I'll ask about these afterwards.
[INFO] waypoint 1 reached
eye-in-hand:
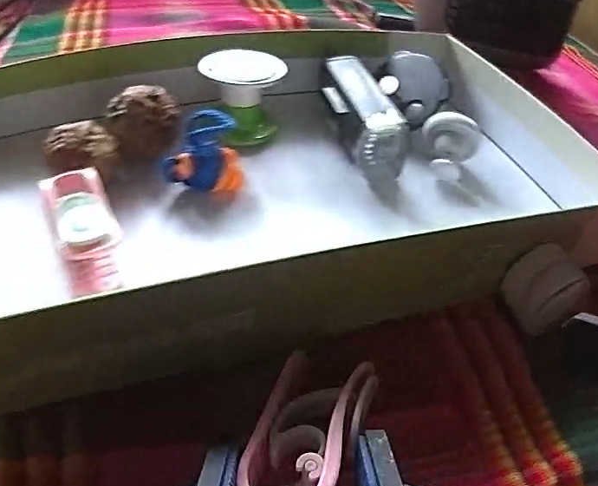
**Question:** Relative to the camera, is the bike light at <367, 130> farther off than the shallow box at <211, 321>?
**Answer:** Yes.

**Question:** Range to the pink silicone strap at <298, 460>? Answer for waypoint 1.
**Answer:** The depth is 0.112m.

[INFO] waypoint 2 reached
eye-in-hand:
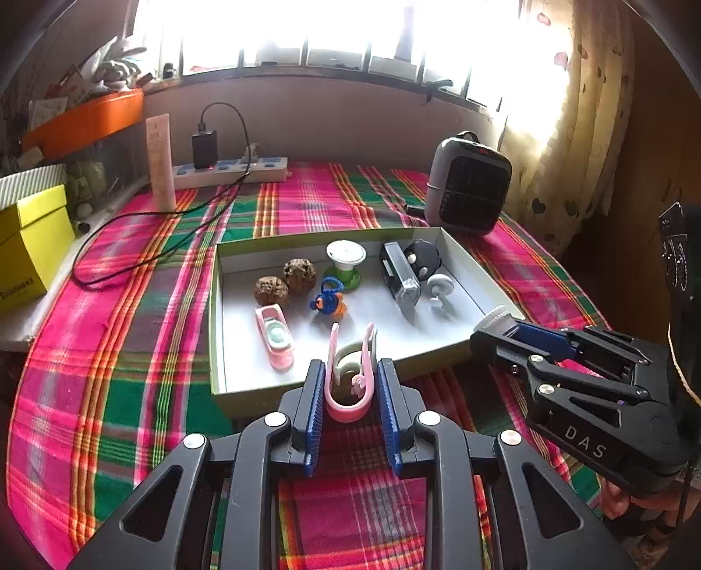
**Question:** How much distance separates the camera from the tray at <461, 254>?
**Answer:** It's roughly 0.266m from the lens.

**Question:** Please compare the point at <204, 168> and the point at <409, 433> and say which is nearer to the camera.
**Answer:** I'd say the point at <409, 433>.

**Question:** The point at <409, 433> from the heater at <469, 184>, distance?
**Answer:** Straight line: 0.333m.

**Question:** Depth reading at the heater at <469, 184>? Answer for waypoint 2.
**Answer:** Maybe 0.308m.

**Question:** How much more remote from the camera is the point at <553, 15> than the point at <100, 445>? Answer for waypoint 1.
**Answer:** About 0.194m.

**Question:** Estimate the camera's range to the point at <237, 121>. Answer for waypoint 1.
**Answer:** Roughly 0.217m from the viewpoint.

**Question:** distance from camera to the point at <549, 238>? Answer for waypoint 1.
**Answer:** Maybe 0.164m.

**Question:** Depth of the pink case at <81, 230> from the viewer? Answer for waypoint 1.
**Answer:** Around 0.140m.

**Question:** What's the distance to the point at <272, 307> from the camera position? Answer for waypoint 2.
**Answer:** Depth: 0.190m.

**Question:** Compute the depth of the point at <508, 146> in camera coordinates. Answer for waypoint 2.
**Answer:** 0.572m.

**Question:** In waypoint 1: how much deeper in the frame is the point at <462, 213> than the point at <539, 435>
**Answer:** About 0.069m.

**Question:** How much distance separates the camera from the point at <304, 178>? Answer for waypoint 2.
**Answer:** Approximately 0.439m.

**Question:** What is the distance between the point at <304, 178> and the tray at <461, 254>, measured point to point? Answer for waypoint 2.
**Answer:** About 0.310m apart.

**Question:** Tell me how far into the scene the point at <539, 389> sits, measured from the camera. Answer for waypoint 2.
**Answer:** The point at <539, 389> sits about 0.086m away.

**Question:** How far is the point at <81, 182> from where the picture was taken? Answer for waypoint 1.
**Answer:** Roughly 0.162m.

